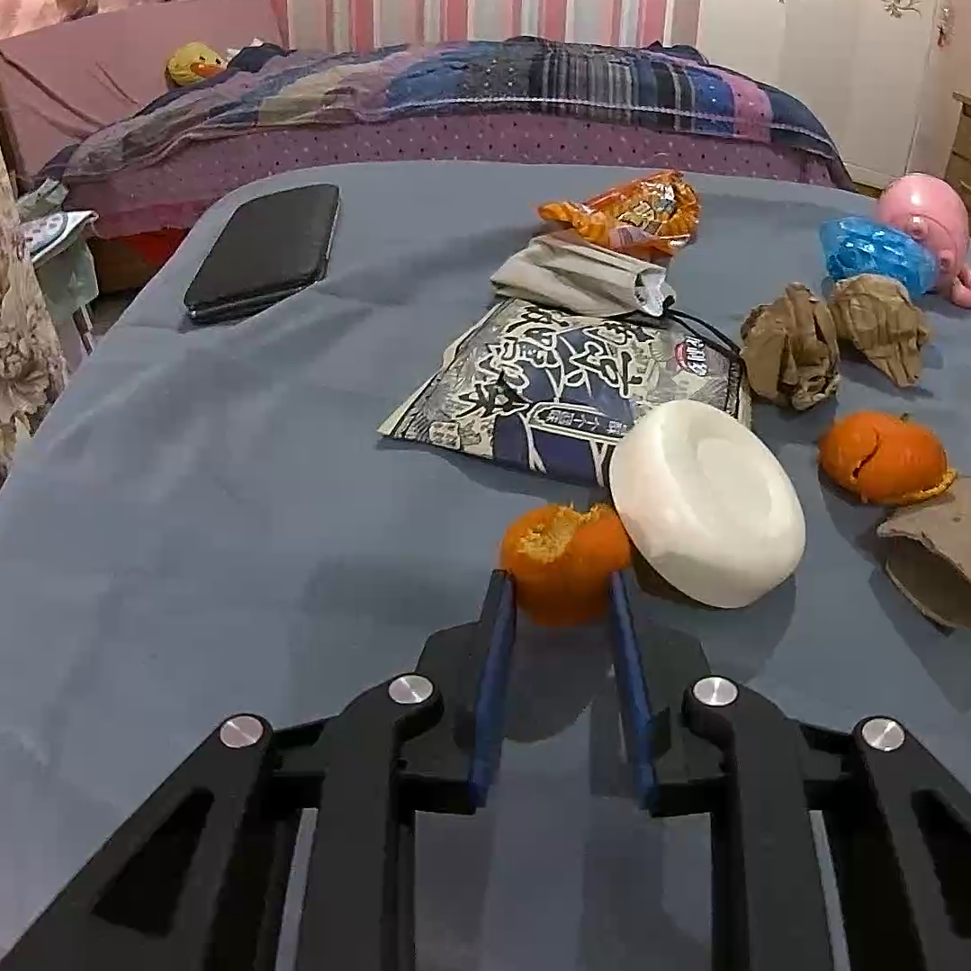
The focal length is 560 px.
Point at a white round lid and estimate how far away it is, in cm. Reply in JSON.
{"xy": [705, 504], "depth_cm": 13.3}
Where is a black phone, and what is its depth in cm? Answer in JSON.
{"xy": [265, 252], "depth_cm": 26.9}
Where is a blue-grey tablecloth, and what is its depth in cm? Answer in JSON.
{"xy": [202, 508], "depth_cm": 15.7}
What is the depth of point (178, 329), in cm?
23.7
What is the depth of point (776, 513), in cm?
14.1
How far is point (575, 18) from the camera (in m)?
2.284
